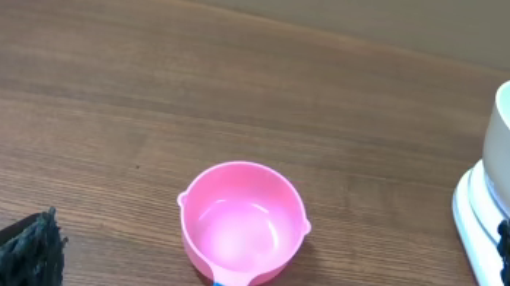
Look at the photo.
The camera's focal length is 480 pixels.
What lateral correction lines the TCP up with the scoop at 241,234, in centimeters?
3.2 left
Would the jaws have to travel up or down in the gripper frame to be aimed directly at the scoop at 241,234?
down
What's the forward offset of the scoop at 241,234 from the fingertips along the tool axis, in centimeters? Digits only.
15.5
